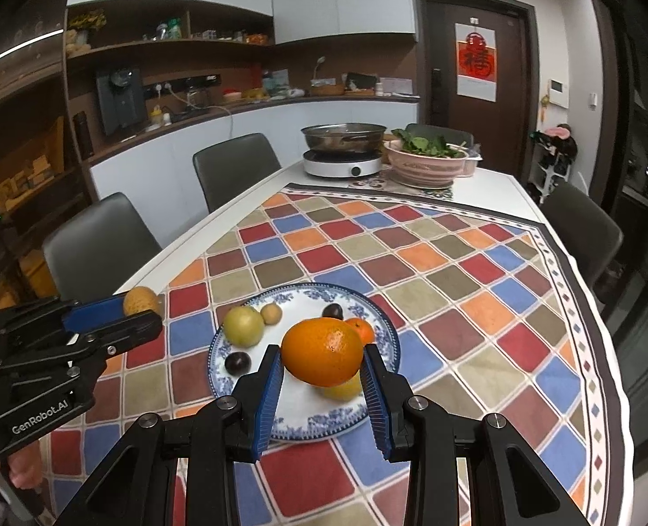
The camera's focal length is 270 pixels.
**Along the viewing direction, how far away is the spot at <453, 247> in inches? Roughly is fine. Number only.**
18

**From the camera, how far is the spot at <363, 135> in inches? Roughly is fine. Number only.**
26

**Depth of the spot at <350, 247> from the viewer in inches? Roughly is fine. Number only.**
19

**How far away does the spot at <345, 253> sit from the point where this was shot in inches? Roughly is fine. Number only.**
18

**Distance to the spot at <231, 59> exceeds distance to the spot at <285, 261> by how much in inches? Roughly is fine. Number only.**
43

